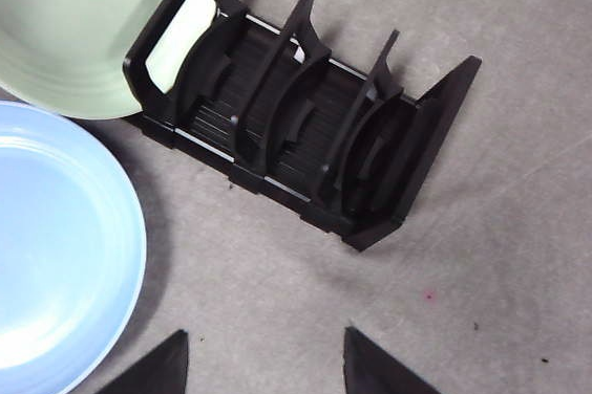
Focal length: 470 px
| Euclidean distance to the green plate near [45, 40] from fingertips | 249 millimetres |
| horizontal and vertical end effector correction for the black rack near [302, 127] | 27 millimetres to the right and 19 millimetres up |
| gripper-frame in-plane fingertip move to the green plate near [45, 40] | 130 millimetres to the left and 76 millimetres up |
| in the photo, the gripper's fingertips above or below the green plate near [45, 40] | below |
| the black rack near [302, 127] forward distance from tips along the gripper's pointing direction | 242 millimetres |
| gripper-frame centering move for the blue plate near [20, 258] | 158 millimetres to the left and 55 millimetres down |
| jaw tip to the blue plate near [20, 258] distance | 243 millimetres |
